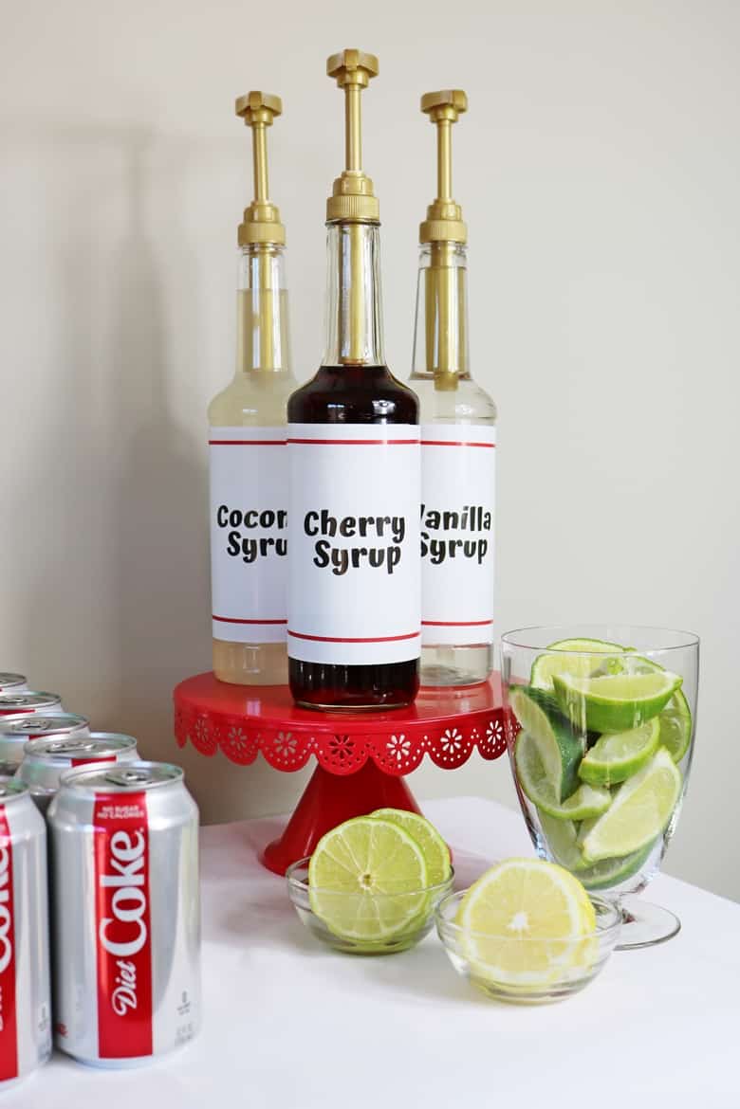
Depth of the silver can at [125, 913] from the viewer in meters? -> approximately 0.788 m
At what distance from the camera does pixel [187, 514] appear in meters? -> approximately 1.138 m
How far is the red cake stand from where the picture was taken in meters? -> approximately 0.941 m
